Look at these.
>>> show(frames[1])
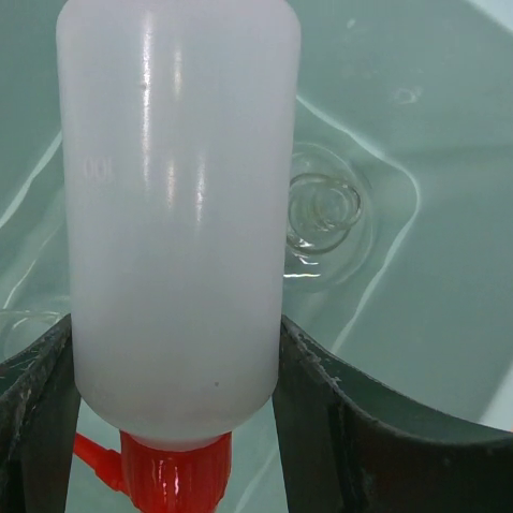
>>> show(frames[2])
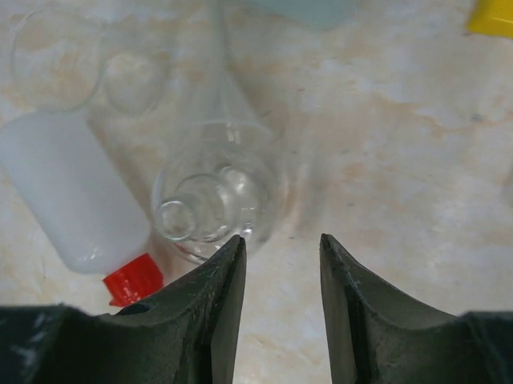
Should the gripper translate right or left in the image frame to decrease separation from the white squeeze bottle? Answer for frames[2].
left

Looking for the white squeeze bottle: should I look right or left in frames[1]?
left

